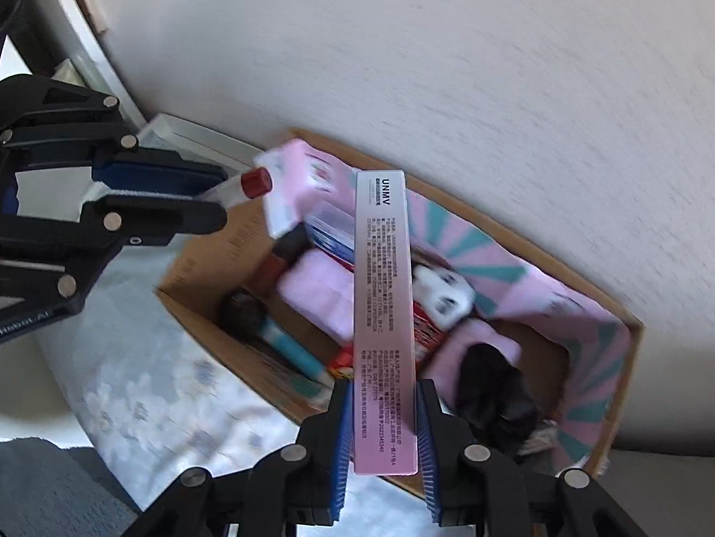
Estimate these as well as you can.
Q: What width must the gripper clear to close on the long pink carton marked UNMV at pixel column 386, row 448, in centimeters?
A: Roughly 2 cm
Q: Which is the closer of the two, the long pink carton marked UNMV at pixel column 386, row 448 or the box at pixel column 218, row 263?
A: The long pink carton marked UNMV
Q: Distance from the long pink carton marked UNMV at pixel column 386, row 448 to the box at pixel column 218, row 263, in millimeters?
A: Roughly 219 mm
